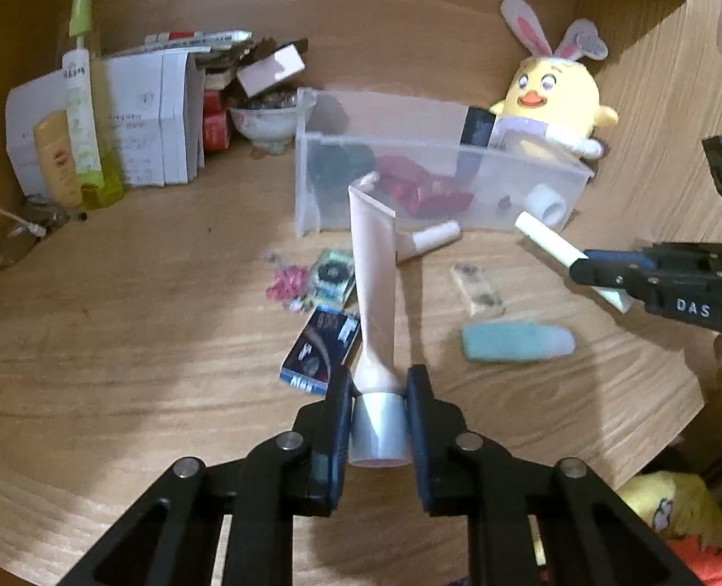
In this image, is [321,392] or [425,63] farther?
[425,63]

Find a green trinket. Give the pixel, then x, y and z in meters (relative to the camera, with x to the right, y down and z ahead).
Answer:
(332, 278), at (-0.017, -0.009, 0.199)

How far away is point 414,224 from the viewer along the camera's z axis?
263 mm

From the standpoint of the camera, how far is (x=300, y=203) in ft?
0.746

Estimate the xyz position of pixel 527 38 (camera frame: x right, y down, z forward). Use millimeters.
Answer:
(244, -386, 364)

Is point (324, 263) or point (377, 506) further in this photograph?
point (324, 263)

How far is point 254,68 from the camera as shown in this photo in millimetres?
305

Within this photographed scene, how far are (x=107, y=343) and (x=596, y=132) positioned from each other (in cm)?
63.0

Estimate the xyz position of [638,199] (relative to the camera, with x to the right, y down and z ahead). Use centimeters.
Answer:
(38.6, -13.2, 35.0)

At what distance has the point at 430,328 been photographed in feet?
0.639

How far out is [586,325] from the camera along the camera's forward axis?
0.679ft

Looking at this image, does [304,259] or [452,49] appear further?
[452,49]

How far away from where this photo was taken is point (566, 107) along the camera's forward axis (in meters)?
0.340

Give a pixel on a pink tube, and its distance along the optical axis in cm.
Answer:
[375,286], 12.4 cm

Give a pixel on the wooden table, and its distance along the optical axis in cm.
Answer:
(130, 331), 16.8 cm

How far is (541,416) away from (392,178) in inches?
7.03

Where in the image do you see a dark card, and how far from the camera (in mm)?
(319,347), 168 mm

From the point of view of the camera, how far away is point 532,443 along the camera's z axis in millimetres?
143

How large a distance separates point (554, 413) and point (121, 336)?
9.75 inches

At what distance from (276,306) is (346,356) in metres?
0.056

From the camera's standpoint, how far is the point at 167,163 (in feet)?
0.903
